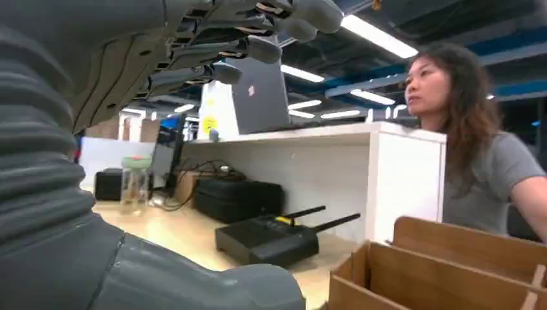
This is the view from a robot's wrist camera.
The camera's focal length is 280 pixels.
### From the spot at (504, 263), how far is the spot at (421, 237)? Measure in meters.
0.054m

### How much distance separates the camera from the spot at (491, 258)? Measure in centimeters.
18.5cm

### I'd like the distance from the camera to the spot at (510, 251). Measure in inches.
7.0in

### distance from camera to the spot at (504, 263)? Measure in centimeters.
18.0cm

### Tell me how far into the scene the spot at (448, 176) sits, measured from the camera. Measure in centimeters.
73.9cm

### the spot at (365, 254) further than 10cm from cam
yes

